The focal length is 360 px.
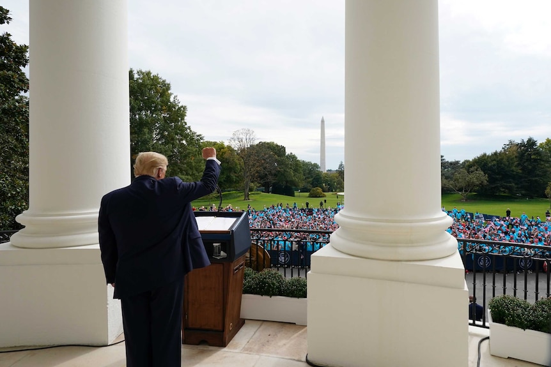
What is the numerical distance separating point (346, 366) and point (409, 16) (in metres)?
4.50

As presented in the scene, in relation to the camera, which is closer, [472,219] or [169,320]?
[169,320]

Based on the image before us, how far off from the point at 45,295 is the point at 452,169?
3909 cm

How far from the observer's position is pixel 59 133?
5574 millimetres

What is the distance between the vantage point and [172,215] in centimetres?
365

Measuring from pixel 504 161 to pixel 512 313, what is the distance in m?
35.2

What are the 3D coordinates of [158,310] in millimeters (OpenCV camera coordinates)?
(-1178, 1285, 3629)

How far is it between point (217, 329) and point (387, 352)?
2442 mm

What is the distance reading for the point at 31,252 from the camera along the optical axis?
546 cm

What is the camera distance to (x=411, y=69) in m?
4.46

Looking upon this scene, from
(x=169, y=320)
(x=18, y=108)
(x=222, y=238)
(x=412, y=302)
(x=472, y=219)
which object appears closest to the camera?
(x=169, y=320)

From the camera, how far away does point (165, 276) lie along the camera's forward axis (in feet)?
11.7

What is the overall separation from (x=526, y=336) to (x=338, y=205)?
24.5m

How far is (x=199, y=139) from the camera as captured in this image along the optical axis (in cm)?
4094

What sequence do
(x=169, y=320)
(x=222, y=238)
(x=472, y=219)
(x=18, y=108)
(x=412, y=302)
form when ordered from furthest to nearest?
(x=472, y=219)
(x=18, y=108)
(x=222, y=238)
(x=412, y=302)
(x=169, y=320)

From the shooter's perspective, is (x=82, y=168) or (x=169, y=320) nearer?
(x=169, y=320)

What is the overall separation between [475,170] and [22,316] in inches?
1473

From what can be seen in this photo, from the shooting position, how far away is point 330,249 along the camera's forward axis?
504 cm

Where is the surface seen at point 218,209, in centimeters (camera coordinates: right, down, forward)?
(-86, 40, 546)

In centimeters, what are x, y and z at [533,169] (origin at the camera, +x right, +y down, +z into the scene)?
(2542, -139, 3541)

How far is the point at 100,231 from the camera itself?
3680 millimetres

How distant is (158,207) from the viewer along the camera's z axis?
352cm

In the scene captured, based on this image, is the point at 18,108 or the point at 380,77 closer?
the point at 380,77
